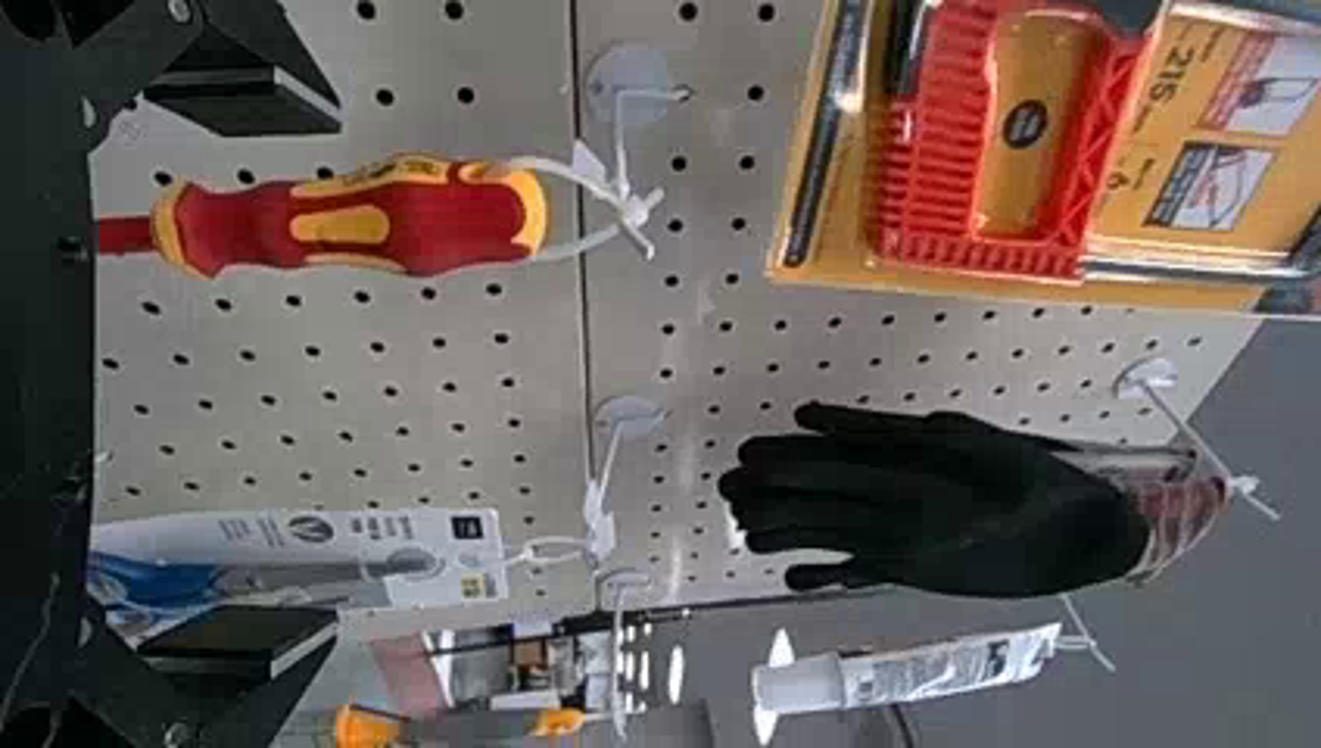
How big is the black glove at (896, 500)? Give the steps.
Actual size ≈ 19.0 cm
Edges: (723, 495), (1134, 509)
Size in pixels = √((1134 − 723)² + (509 − 495)²) = 411 px
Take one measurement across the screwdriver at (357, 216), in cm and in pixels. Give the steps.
Actual size ≈ 10.7 cm
Edges: (138, 216), (546, 216)
Size in pixels = 546 − 138 = 408 px
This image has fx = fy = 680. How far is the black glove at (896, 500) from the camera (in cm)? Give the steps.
Distance = focal length × actual size ÷ size in pixels = 680 × 19.0 ÷ 411 = 31.4 cm
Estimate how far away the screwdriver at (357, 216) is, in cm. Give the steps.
Distance = focal length × actual size ÷ size in pixels = 680 × 10.7 ÷ 408 = 17.8 cm
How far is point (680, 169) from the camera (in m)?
0.29
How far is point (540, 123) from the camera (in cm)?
26.2
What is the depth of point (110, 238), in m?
0.17
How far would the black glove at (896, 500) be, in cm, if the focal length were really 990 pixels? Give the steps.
Distance = focal length × actual size ÷ size in pixels = 990 × 19.0 ÷ 411 = 45.8 cm
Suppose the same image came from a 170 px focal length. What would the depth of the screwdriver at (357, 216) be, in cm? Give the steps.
Distance = focal length × actual size ÷ size in pixels = 170 × 10.7 ÷ 408 = 4.5 cm
